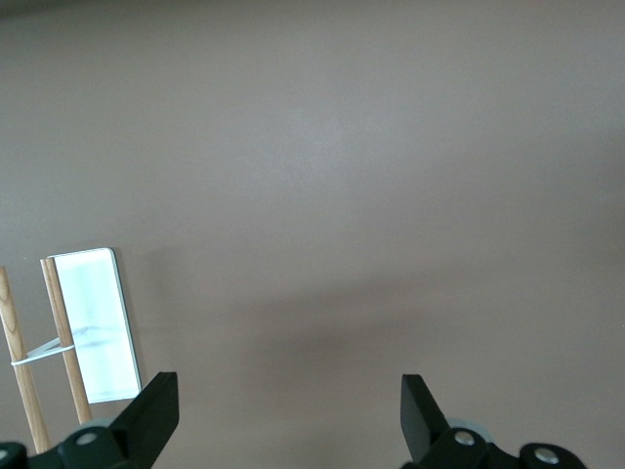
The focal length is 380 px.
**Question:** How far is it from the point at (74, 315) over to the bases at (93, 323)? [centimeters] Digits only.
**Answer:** 3.2

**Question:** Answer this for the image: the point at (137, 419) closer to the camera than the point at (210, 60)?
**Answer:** Yes

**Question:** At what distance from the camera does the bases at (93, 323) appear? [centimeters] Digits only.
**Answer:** 58.7

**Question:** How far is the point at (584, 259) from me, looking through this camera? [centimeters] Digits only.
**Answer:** 55.2

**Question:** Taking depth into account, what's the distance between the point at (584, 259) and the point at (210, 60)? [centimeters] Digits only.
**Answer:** 61.9

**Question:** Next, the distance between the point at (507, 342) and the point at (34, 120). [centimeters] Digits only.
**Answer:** 78.6

